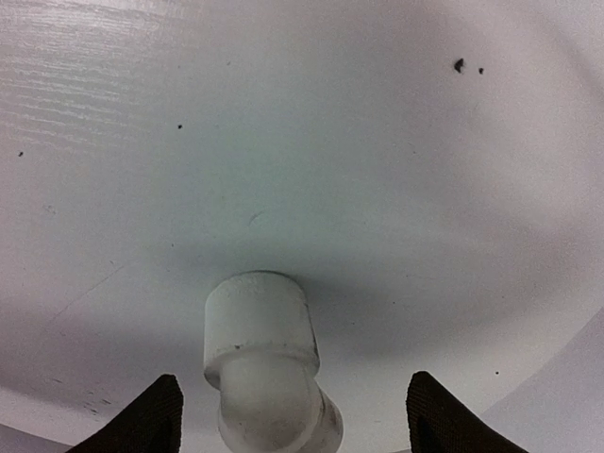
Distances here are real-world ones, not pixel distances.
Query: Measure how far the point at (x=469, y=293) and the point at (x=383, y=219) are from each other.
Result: 0.07 m
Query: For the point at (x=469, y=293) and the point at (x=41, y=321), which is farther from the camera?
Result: The point at (x=469, y=293)
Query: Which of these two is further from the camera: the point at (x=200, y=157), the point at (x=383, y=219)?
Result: The point at (x=383, y=219)
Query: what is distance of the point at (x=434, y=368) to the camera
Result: 0.18 m
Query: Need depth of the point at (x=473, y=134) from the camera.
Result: 0.09 m
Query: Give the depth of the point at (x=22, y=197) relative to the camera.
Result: 0.08 m
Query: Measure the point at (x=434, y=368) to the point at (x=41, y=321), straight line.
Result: 0.22 m
